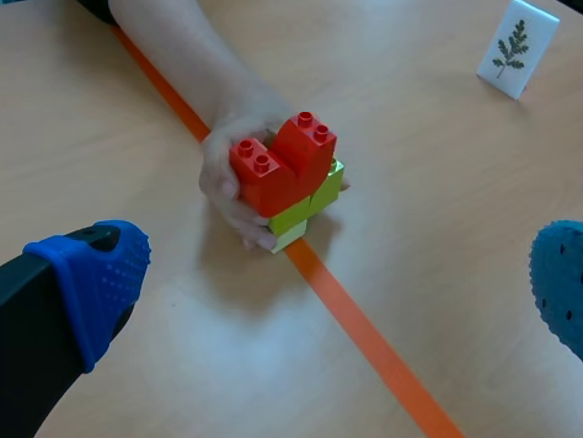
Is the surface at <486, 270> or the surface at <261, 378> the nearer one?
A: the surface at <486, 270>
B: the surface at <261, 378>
B
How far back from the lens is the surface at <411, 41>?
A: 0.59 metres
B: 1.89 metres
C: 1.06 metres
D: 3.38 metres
A
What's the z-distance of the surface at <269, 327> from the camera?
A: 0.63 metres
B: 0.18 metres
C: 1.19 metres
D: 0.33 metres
D
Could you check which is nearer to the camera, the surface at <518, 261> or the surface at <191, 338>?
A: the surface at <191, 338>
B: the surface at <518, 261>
A
